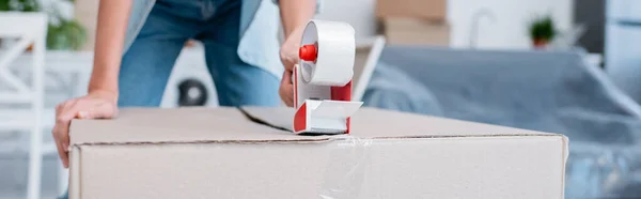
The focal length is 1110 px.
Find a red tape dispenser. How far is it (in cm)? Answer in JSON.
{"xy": [325, 79], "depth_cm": 173.4}
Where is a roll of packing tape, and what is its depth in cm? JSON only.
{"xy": [327, 52], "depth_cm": 171.3}
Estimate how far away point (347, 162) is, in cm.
167.0
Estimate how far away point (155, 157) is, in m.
1.567
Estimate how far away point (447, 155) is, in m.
1.691
